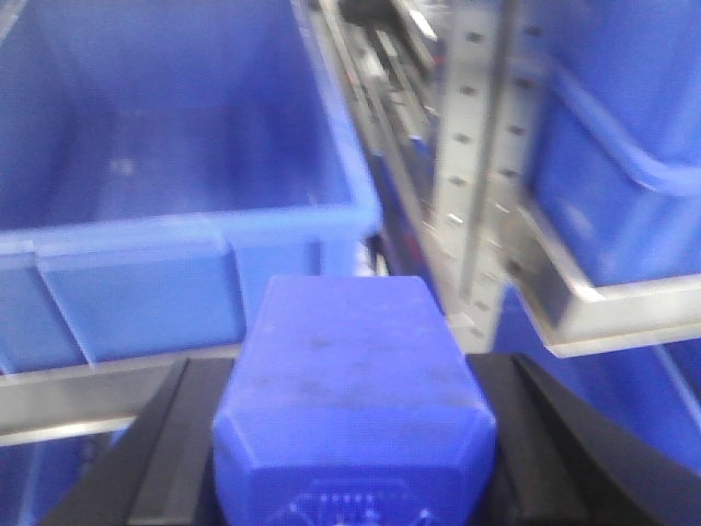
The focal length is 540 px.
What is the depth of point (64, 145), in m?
0.73
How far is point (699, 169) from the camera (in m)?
0.39
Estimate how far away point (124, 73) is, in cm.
77.5
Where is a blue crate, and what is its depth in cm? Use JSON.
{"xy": [354, 419], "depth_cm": 7.6}
